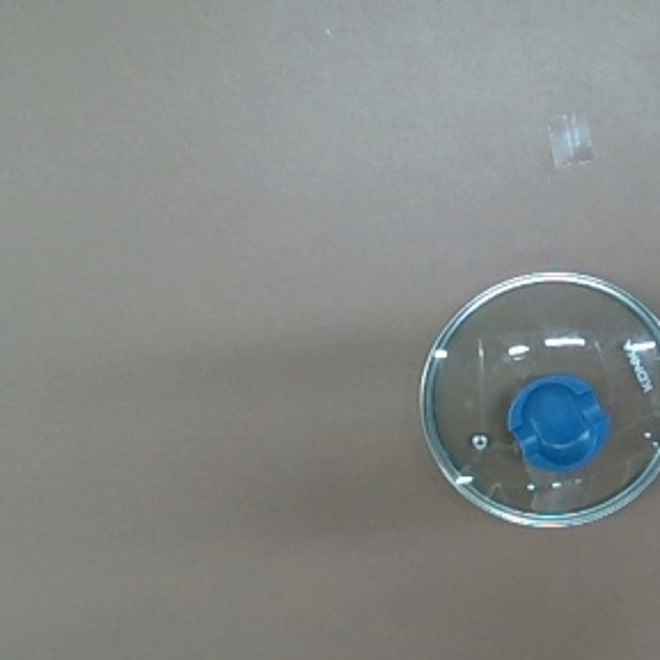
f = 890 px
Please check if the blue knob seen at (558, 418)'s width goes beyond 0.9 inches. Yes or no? Yes.
